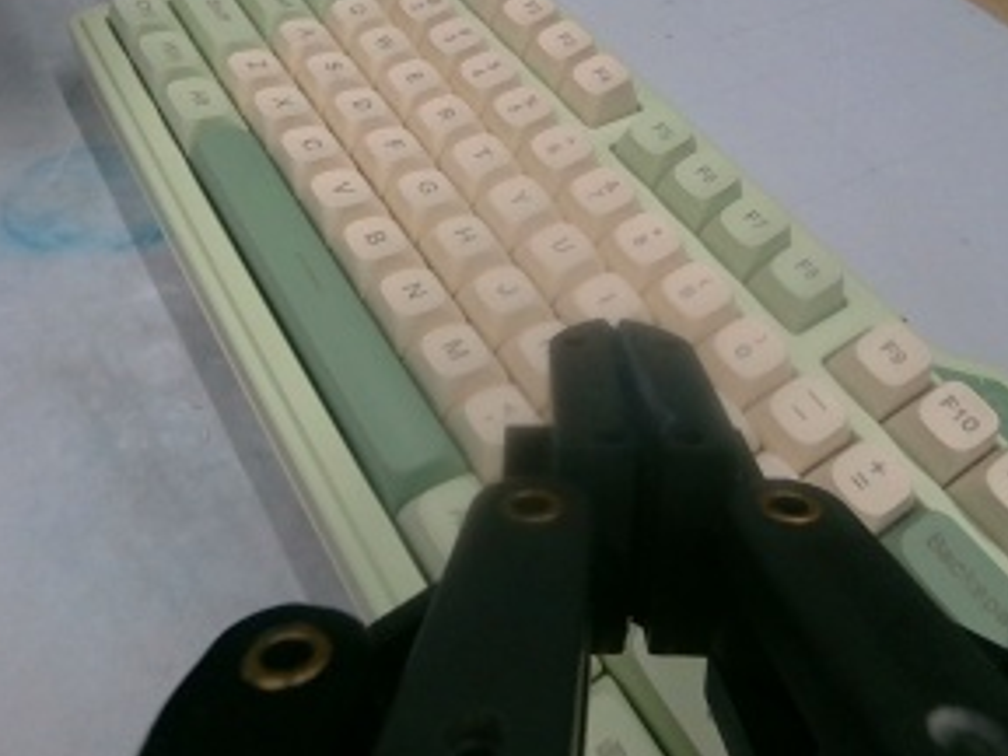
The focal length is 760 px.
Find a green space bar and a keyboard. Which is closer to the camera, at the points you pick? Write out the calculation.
Green space bar: at (400, 442), depth ≈ 15.2 cm
Keyboard: at (435, 194), depth ≈ 19.2 cm
Compare the depths: 15.2 < 19.2
Closer: green space bar
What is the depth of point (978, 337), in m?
0.23
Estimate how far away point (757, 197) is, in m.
0.20
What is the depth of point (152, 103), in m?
0.21
